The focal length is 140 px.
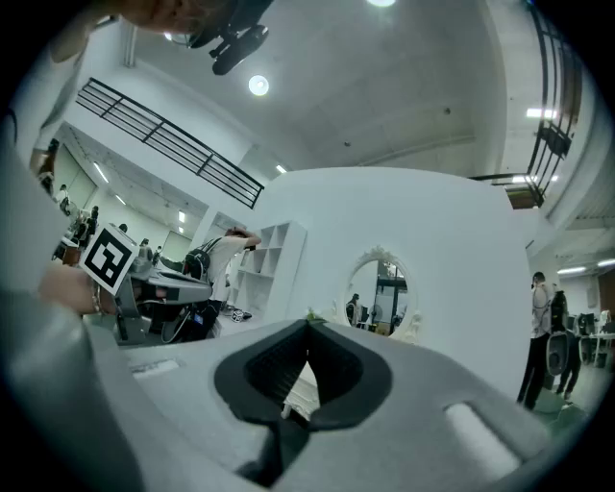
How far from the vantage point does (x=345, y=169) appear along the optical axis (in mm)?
1765

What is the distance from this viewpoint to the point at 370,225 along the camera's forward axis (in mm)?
1195

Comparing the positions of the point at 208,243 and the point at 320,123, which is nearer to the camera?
the point at 208,243

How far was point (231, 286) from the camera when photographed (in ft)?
6.59

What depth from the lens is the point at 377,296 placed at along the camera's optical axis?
37.98 inches

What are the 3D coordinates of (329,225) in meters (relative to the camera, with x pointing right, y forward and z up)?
(0.221, 1.527, 0.214)

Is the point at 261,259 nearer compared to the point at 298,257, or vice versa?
the point at 298,257

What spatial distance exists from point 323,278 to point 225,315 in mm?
1023

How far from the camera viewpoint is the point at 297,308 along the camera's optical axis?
1.33 m

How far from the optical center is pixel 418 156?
3.31 metres

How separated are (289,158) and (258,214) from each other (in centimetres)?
264.1

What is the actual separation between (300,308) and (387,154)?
493.3 cm

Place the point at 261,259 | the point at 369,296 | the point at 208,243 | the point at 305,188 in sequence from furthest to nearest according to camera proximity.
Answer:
1. the point at 305,188
2. the point at 261,259
3. the point at 208,243
4. the point at 369,296

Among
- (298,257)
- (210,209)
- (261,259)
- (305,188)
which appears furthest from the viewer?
(210,209)

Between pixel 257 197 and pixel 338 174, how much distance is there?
272.1cm

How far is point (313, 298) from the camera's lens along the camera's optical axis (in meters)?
1.27

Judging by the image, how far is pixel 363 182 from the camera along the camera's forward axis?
145.4 centimetres

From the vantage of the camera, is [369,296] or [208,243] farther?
[208,243]

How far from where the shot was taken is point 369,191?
134.8cm

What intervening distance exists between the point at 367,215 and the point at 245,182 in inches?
134.73

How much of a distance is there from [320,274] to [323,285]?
0.393 ft

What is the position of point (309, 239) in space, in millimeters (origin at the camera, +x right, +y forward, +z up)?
(17, 1638, 64)

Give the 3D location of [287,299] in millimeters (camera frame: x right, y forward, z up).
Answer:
(-213, 1436, -558)
